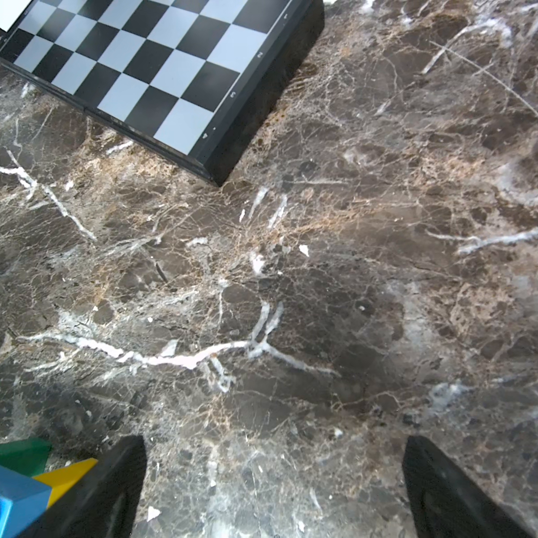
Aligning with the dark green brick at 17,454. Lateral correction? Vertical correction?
15.0 cm left and 7.9 cm down

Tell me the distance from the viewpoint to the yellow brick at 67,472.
roughly 17.1 cm

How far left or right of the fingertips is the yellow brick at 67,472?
11.7 cm left

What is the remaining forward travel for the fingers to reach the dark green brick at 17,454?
roughly 5.2 cm

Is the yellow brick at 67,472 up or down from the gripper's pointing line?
down

